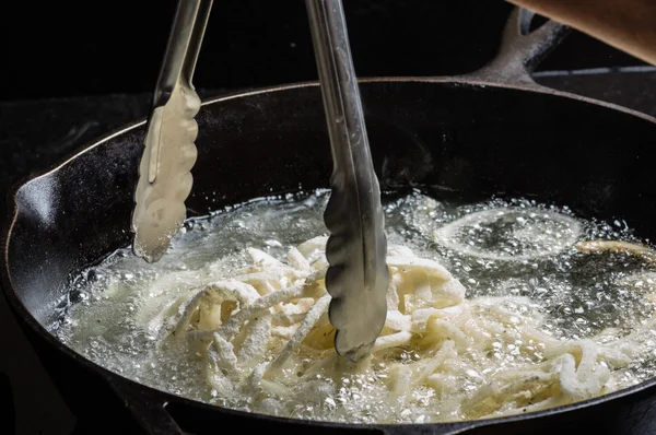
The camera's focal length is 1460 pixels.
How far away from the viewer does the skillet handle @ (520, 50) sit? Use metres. 0.731 m
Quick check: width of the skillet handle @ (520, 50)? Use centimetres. 3.3 cm
